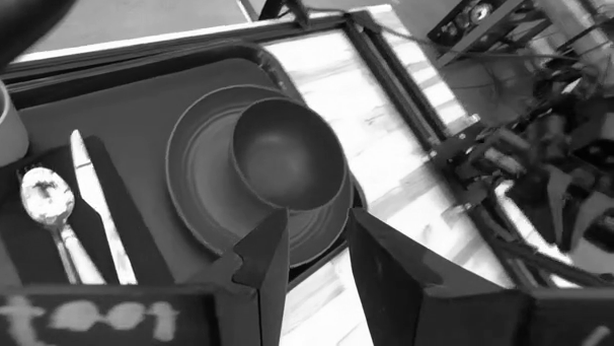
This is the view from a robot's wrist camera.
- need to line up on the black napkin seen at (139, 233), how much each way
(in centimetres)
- Left by 18.6 cm, then down by 14.4 cm
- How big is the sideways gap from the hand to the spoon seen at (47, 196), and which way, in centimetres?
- Left by 26.2 cm
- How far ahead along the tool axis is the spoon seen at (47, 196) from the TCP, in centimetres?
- 20.6 cm
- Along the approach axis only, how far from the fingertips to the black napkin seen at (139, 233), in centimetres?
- 22.7 cm
